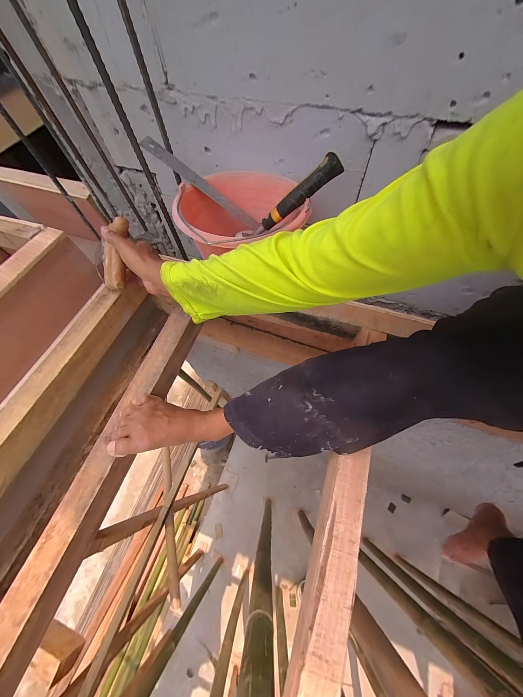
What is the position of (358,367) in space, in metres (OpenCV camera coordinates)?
(0.116, 0.022, 0.287)

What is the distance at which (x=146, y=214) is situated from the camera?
2.350 ft

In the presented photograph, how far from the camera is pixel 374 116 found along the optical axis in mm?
374

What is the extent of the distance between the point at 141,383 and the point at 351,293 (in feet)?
1.282

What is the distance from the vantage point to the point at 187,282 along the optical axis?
1.142 feet

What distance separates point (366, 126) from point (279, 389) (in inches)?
17.33

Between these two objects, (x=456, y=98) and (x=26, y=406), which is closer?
(x=456, y=98)

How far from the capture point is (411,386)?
0.825 feet

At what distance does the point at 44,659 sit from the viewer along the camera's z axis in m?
0.473

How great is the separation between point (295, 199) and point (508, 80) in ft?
0.945

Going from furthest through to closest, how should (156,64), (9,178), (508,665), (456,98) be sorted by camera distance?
(508,665) → (9,178) → (156,64) → (456,98)

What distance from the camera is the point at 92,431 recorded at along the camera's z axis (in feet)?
1.985

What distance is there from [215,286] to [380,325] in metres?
0.335

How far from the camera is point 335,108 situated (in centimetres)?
37.8

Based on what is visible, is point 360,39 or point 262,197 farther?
point 262,197

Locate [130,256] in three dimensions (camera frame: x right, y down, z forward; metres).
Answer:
(-0.203, -0.143, 0.374)

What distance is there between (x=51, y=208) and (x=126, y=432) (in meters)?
0.912

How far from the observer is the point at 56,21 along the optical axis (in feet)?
1.322

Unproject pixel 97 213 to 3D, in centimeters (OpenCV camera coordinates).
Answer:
(-50.5, -41.6, 74.1)

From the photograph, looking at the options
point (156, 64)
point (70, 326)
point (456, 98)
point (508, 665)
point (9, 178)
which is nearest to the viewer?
point (456, 98)

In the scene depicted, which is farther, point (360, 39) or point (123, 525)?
point (123, 525)

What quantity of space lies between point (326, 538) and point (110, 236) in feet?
1.817

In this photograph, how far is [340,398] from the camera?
0.298 meters
